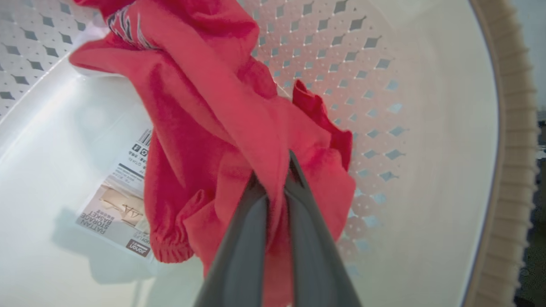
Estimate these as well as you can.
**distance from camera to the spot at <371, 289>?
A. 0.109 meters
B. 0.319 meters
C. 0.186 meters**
A

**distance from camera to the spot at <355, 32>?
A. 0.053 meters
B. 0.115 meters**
B

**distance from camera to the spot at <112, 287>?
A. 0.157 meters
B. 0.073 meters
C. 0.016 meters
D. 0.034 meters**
A

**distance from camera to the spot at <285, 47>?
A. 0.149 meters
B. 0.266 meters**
A

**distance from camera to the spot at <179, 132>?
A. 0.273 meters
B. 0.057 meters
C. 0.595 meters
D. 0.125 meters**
D

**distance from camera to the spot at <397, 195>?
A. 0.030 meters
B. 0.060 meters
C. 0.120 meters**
C

